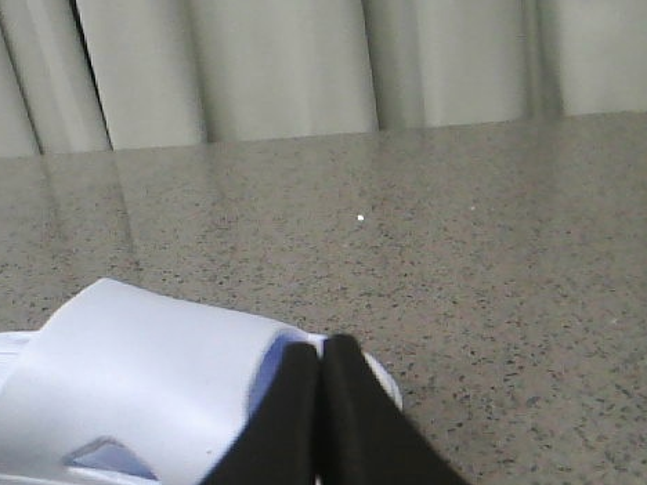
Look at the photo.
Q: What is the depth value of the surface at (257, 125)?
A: 659 mm.
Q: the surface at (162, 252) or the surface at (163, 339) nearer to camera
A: The surface at (163, 339).
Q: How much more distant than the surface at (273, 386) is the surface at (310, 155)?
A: 489 mm.
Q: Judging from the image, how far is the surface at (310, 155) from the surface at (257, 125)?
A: 98 mm.
